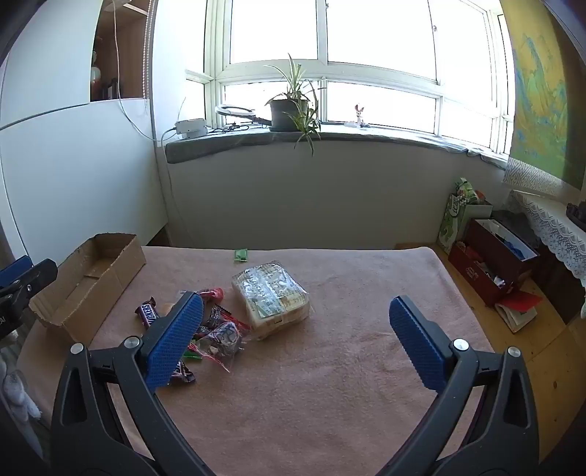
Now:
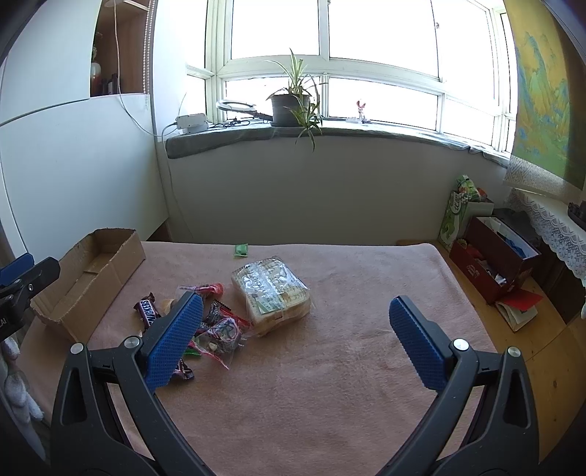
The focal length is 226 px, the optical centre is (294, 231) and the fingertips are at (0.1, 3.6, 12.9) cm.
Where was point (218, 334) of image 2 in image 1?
[219, 338]
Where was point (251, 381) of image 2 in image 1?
[252, 383]
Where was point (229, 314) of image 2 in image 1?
[230, 318]
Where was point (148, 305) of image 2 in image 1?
[150, 309]
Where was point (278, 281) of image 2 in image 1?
[278, 285]
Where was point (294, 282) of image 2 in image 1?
[293, 286]
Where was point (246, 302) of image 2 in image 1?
[246, 306]
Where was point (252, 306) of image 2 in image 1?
[252, 310]
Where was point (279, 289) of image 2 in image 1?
[278, 293]
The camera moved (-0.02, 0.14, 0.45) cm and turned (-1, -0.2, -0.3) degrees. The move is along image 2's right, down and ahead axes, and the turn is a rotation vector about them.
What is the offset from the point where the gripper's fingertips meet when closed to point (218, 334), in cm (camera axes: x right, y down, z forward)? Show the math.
In image 1: (219, 338)
Lens distortion: too large to triangulate
Depth ≈ 22.5 cm
Right of the camera ≈ -8.5 cm
Down from the camera ≈ 11.6 cm
From the fingertips = (right, down, depth) - fingertips = (-8.5, 11.6, 22.5) - (0.1, 3.6, 12.9) = (-8.6, 8.0, 9.6) cm
Would closing now pinch that exact spot? no
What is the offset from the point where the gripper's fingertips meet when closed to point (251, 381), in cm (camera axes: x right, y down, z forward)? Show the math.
In image 1: (252, 383)
Lens distortion: too large to triangulate
Depth ≈ 20.2 cm
Right of the camera ≈ -4.6 cm
Down from the camera ≈ 16.2 cm
From the fingertips = (right, down, depth) - fingertips = (-4.6, 16.2, 20.2) - (0.1, 3.6, 12.9) = (-4.7, 12.6, 7.3) cm
Would closing now pinch that exact spot? no
